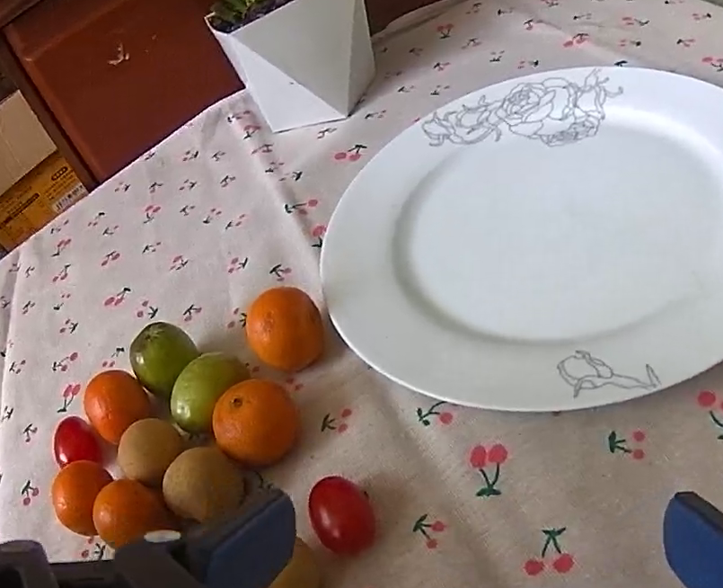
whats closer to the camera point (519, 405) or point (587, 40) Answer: point (519, 405)
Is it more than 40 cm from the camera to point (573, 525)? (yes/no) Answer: no
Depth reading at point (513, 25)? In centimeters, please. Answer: 40.8
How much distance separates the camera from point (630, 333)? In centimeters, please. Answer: 20.2
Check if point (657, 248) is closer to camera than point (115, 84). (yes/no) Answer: yes
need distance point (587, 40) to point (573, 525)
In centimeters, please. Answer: 29.0
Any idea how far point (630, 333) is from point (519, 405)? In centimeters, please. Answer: 4.5
